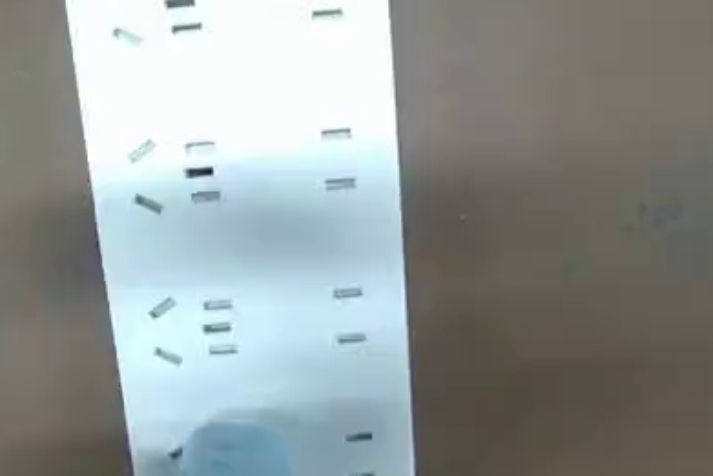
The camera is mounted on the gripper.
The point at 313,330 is 0.021 m above the table.
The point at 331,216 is 0.021 m above the table.
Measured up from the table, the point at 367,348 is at 0.022 m.
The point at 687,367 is 0.000 m above the table.
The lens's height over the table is 0.207 m.
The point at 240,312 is 0.021 m above the table.
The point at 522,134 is 0.000 m above the table.
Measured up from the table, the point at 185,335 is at 0.021 m.
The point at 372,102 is 0.019 m above the table.
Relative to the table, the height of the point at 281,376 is 0.021 m.
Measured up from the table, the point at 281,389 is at 0.021 m.
